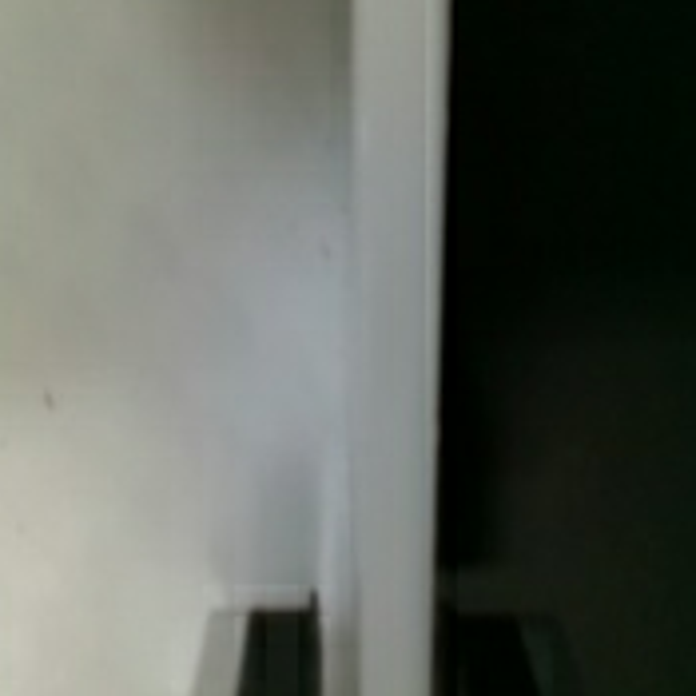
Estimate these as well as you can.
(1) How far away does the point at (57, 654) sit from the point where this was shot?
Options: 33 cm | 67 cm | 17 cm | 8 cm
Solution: 8 cm
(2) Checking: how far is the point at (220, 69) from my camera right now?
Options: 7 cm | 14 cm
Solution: 7 cm
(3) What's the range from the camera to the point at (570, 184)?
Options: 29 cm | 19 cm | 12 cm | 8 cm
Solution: 8 cm
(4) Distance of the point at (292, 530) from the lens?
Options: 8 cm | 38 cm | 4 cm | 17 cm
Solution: 8 cm
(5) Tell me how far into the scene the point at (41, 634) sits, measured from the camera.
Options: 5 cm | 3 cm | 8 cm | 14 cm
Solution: 8 cm
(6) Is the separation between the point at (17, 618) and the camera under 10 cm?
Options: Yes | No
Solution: Yes
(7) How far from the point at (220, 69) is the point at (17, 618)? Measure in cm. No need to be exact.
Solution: 5 cm
